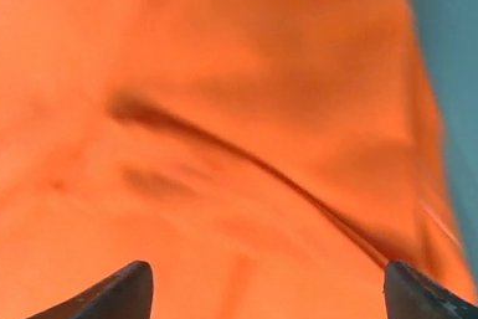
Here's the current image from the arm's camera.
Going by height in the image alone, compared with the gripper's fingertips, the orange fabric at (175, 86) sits higher.
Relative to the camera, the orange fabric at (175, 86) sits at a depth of 199 mm.
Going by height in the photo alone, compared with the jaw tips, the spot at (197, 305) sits lower.
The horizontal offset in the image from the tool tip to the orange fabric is 38 mm to the left.
